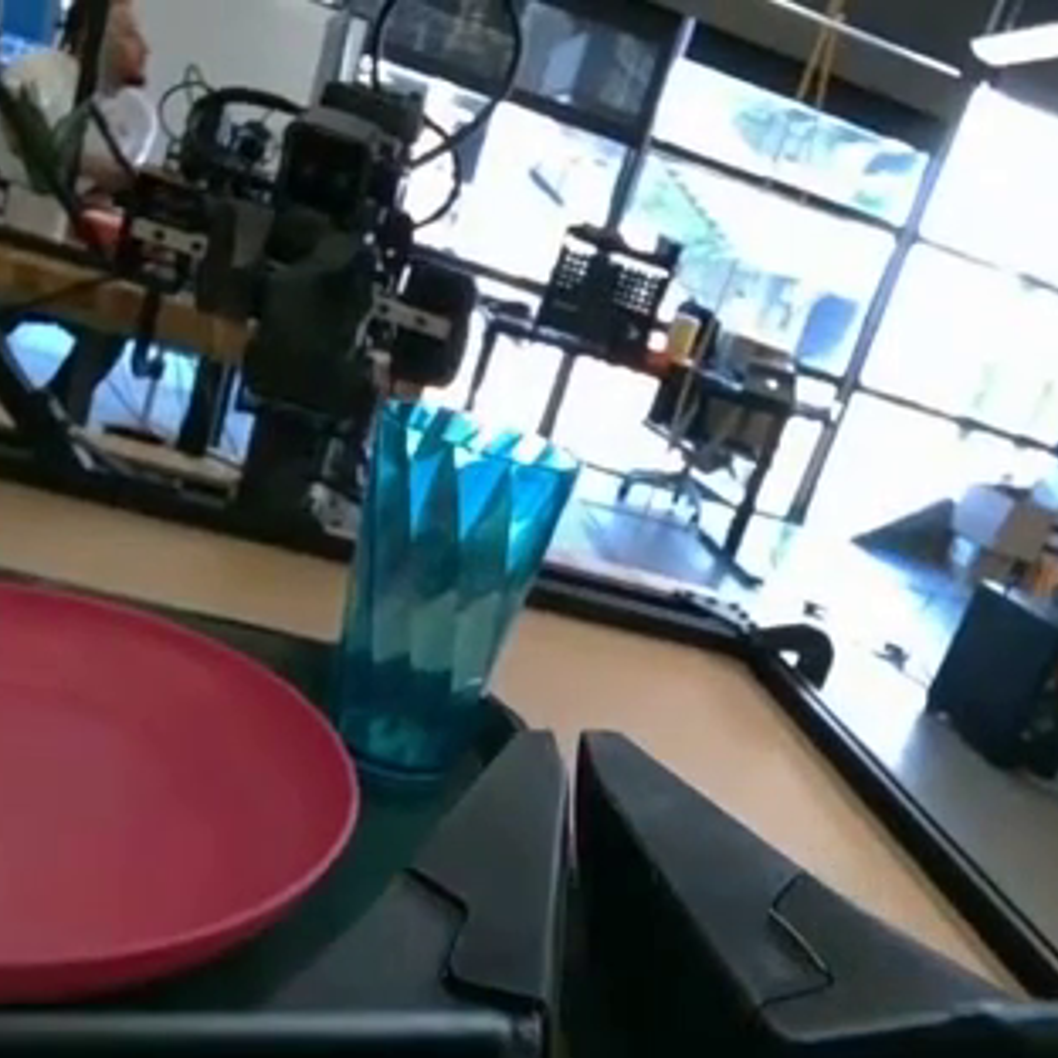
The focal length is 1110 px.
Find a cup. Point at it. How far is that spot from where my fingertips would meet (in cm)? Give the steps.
Where the fingertips would meet: at (595, 794), depth: about 10.9 cm
Cup: at (473, 486), depth: about 44.2 cm
Ahead = object depth - fingertip depth = 44.2 - 10.9 = 33.3 cm
Right of the fingertips: about -1.6 cm
Down from the fingertips: about -6.6 cm
Straight-line distance = sqrt(ahead^2 + right^2 + down^2) = sqrt(33.3^2 + (-1.6)^2 + (-6.6)^2) = 34.0 cm
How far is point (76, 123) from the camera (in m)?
1.77
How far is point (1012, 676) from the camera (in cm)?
357.6
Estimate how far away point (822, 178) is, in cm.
489.7
